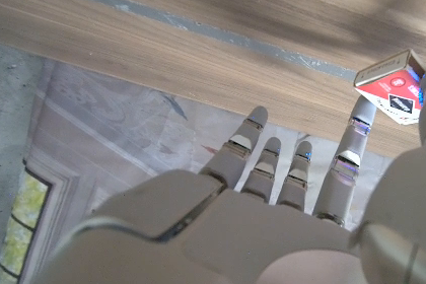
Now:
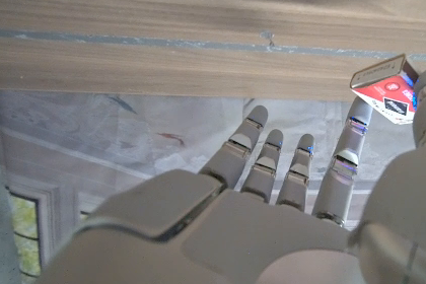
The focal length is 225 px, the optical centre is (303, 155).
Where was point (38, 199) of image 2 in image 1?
[52, 184]
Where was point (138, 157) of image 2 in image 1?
[174, 166]
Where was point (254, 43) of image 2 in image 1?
hidden
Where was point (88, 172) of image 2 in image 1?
[116, 169]
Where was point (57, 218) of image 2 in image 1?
[64, 211]
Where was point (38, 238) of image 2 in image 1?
[34, 229]
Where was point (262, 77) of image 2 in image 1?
[342, 116]
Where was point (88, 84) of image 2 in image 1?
[152, 78]
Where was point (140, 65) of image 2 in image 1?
[224, 71]
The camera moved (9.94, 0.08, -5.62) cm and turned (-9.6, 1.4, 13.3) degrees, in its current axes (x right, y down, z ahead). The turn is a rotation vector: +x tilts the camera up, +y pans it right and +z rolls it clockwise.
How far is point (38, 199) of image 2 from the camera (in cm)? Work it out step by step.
Match in image 1: (52, 184)
Lens distortion: small
Corrected for the turn = (52, 184) rotated by (9.6, -1.4, -13.3) degrees = (56, 204)
Parallax in x = 56 - 38 = 18 px
Pixels from centre = 56 - 303 = -247 px
Depth = (focal length * move right - pixels from centre * move ahead) / parallax = (225 * 9.94 - (-247) * (-5.62)) / 18 = (2236.5 - 1388.14) / 18 = 848.36 / 18 = 47.1 cm
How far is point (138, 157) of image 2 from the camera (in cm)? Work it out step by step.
Match in image 1: (174, 166)
Lens distortion: small
Corrected for the turn = (174, 166) rotated by (9.6, -1.4, -13.3) degrees = (169, 159)
Parallax in x = 169 - 138 = 31 px
Pixels from centre = 169 - 303 = -134 px
Depth = (focal length * move right - pixels from centre * move ahead) / parallax = (225 * 9.94 - (-134) * (-5.62)) / 31 = (2236.5 - 753.08) / 31 = 1483.42 / 31 = 47.9 cm
